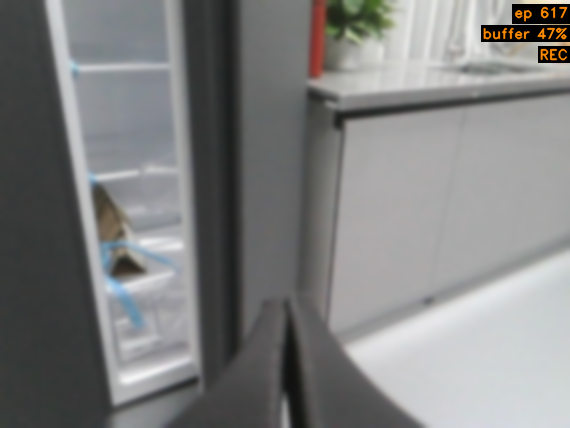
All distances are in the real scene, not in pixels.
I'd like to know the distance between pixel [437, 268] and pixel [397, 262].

0.22 metres

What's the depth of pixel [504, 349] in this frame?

1.40 metres

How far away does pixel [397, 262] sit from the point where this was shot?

1.41 metres

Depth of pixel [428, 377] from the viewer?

1.29 metres

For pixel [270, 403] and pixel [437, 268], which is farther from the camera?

pixel [437, 268]

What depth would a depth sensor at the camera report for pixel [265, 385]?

0.07 metres

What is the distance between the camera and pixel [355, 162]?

1.14 metres

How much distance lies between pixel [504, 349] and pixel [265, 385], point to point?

1.56 metres

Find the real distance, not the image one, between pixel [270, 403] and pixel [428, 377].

1.38 metres

